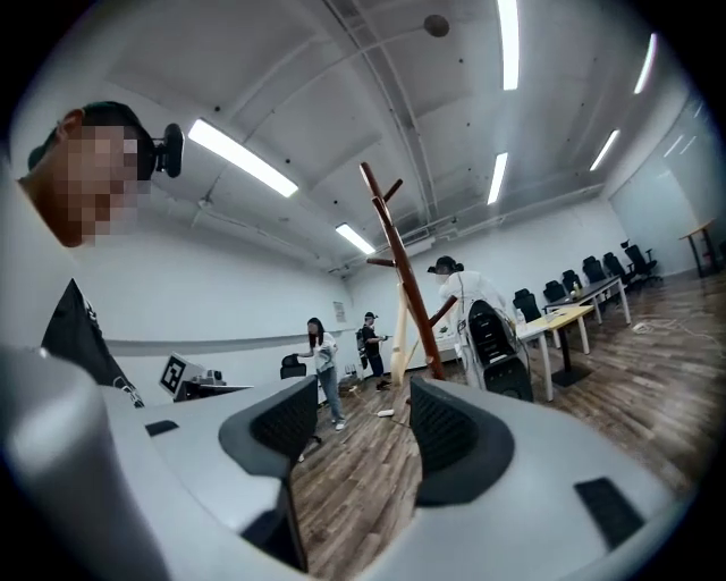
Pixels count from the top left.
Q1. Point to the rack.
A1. (406,274)

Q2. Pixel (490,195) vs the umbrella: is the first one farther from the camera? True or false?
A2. No umbrella visible.

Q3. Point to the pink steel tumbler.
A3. Not in this picture.

